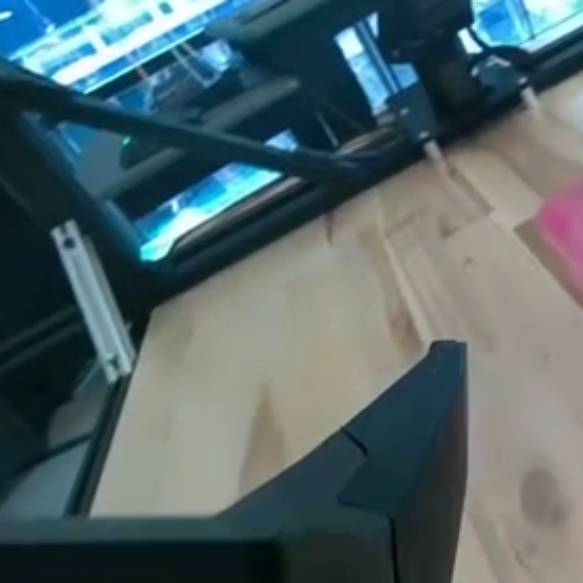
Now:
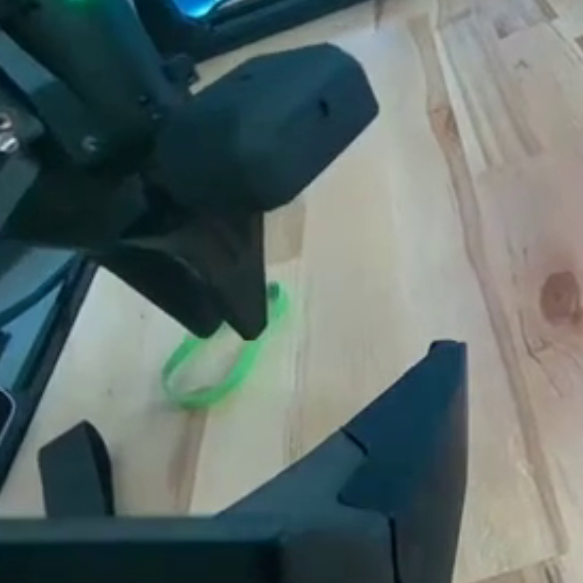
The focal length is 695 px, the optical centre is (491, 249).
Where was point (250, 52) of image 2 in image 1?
[213, 283]
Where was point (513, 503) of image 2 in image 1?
out of view
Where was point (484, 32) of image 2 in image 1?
[429, 235]
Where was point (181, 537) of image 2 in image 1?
on the gripper
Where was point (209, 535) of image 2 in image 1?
on the gripper
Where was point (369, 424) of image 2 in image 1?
on the gripper
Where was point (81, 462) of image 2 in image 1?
out of view
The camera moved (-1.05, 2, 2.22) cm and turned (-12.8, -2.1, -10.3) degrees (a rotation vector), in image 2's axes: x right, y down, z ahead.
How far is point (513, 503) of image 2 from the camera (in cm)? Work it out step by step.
In image 1: out of view, so can't triangulate
Depth by eye ≈ 21.8 cm
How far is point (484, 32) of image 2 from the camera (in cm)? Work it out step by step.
In image 1: (429, 235)
Lens distortion: small
Corrected for the turn = (429, 235) rotated by (12.8, 2.1, 10.3) degrees = (471, 68)
Disparity in y = 68 − 32 = 36 px
Pixels from centre = 68 − 249 = -181 px
Depth = (focal length × move down − pixels from centre × move ahead) ÷ disparity = (695 × 2 − (-181) × 2.22) ÷ 36 = (1390 − (-401.82)) ÷ 36 = 1791.82 ÷ 36 = 49.8 cm
